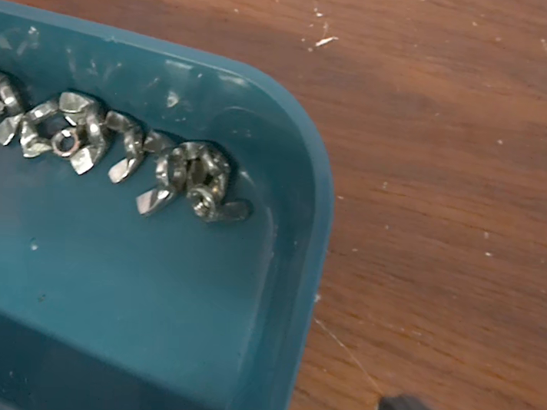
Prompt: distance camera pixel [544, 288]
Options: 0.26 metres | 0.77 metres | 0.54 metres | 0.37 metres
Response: 0.26 metres

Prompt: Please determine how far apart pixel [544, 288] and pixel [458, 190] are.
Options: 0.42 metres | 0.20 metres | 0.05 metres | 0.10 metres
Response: 0.05 metres

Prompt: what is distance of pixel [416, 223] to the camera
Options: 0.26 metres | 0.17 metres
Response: 0.26 metres

